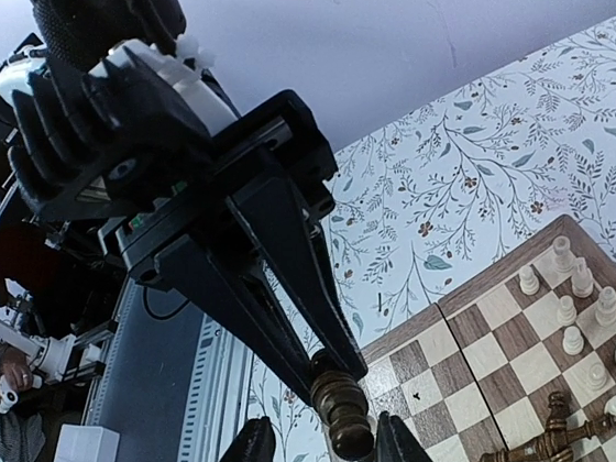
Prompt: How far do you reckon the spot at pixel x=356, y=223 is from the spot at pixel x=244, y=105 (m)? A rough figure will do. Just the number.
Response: 0.32

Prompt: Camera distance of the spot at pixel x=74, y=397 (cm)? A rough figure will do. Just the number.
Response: 78

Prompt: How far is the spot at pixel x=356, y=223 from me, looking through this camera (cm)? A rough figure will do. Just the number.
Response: 48

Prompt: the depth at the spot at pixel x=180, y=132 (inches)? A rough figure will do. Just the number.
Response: 3

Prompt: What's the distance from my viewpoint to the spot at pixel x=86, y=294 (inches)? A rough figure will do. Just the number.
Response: 115

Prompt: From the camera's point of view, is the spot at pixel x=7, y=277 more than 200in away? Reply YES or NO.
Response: NO

